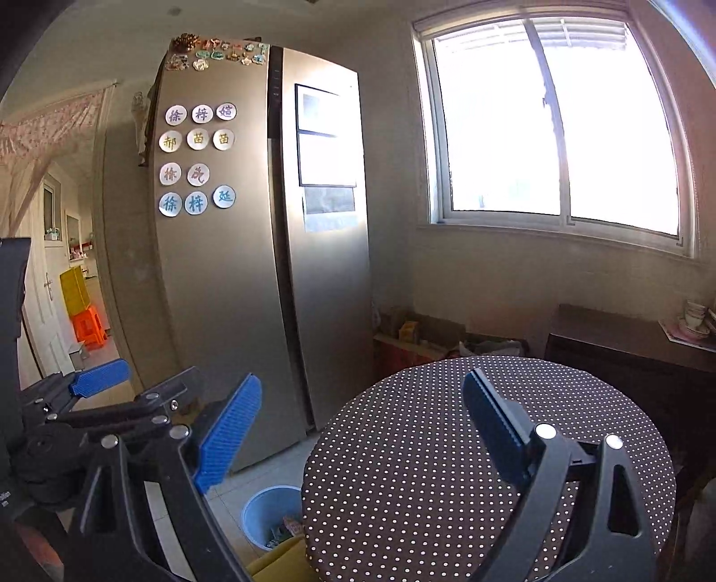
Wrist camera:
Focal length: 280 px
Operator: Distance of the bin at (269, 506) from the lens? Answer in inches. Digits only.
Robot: 24.9
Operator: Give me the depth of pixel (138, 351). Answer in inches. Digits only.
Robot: 44.1
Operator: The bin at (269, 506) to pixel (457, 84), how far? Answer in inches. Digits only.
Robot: 82.2
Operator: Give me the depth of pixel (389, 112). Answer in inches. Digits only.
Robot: 53.2
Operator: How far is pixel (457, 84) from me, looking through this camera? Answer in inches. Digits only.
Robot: 44.5
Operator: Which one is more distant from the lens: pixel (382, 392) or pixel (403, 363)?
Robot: pixel (403, 363)
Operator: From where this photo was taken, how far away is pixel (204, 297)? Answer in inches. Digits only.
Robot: 29.9
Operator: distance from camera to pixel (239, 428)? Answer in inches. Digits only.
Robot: 3.4
